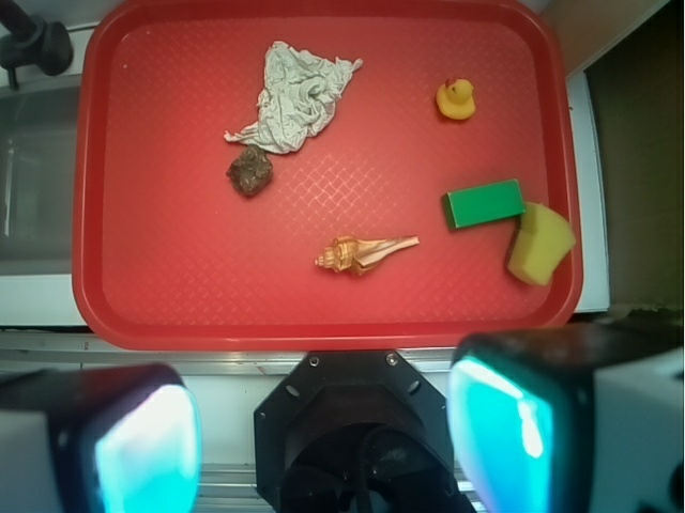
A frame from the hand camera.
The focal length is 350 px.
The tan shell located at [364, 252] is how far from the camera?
Its depth is about 27.0 cm.

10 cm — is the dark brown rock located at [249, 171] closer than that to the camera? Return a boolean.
False

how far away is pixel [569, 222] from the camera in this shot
27.8 cm, roughly.

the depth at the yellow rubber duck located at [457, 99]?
I'd estimate 27.6 cm.

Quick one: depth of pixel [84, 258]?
It's roughly 26.2 cm from the lens.

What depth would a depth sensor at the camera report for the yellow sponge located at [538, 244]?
The yellow sponge located at [538, 244] sits about 26.9 cm away.

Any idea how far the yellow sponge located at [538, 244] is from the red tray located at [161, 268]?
I'd say 29.7 cm.

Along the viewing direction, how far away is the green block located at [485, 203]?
The depth is 27.9 cm.

